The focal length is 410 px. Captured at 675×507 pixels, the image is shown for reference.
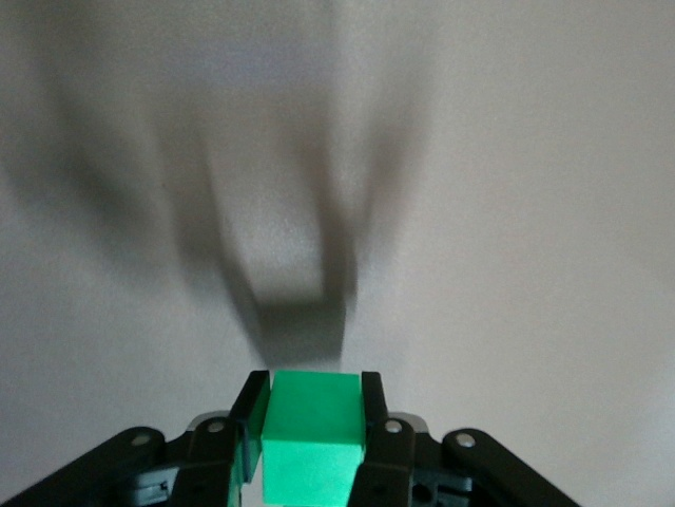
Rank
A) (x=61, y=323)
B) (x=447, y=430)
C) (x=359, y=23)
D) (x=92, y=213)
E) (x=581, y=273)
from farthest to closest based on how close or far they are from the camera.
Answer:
(x=447, y=430)
(x=581, y=273)
(x=61, y=323)
(x=92, y=213)
(x=359, y=23)

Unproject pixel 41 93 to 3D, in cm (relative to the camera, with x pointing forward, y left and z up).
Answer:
(12.3, 9.1, 5.0)

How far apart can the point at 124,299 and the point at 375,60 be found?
132mm

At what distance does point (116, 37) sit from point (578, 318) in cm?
22.6

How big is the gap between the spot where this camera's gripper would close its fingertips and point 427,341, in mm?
67

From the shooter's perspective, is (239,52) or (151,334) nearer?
(239,52)

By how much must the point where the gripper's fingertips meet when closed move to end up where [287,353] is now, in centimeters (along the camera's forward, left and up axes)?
(2.8, 1.5, 1.7)

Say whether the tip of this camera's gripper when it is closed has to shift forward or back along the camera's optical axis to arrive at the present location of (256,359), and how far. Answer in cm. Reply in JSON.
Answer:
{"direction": "forward", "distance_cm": 2.7}

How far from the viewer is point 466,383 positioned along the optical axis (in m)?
0.221

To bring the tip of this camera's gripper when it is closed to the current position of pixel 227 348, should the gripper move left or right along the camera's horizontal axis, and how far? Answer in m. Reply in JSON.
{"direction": "left", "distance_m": 0.041}

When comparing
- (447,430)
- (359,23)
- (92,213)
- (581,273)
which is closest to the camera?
(359,23)

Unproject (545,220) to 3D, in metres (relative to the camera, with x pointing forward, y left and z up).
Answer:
(0.168, -0.085, 0.016)

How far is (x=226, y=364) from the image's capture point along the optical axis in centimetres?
19.1

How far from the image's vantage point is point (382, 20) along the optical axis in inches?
4.90

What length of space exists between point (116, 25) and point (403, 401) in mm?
206

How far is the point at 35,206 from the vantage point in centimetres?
14.0

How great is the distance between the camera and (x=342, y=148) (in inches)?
5.65

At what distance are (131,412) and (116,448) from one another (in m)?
0.107

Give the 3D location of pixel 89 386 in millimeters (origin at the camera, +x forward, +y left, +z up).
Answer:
(186, 116, -59)

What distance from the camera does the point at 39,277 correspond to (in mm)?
155

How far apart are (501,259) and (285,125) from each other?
10.6cm

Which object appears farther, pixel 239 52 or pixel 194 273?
pixel 194 273

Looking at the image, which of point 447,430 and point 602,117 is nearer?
point 602,117

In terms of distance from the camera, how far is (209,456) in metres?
0.099

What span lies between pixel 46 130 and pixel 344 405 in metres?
0.135

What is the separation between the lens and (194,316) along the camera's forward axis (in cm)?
17.4

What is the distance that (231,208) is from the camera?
14.9 centimetres
